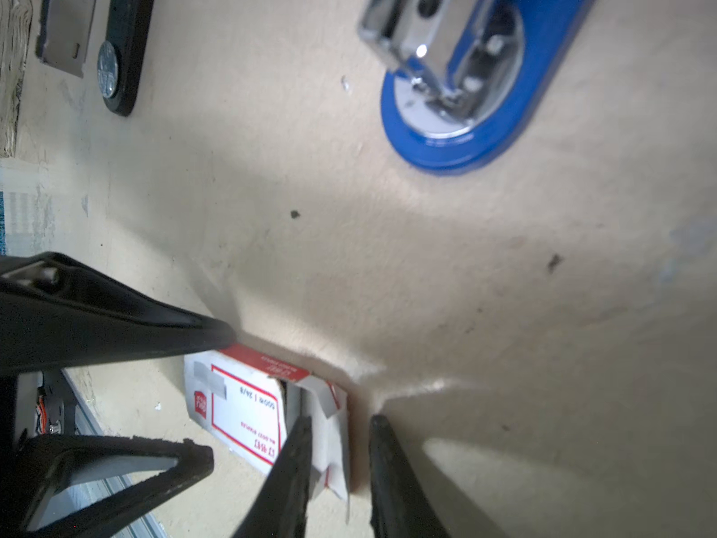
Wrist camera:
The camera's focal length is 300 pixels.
Question: How far is the point at (x=528, y=24) from where the picture was taken? Answer in cm.
Answer: ~6.3 cm

Question: Depth of the point at (x=401, y=373) from the viewer? Answer in cm.
Answer: ~9.5 cm

Question: Is the point at (x=630, y=464) or is the point at (x=291, y=423) the farther one from the camera?
Answer: The point at (x=291, y=423)

